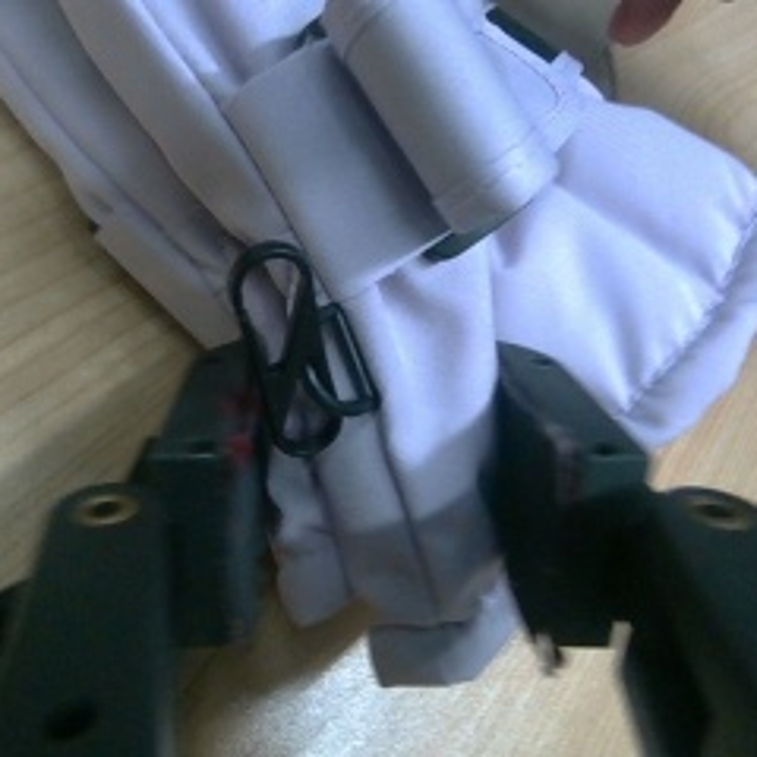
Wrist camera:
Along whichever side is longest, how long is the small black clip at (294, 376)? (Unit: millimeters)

26

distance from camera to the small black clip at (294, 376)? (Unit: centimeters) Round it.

9

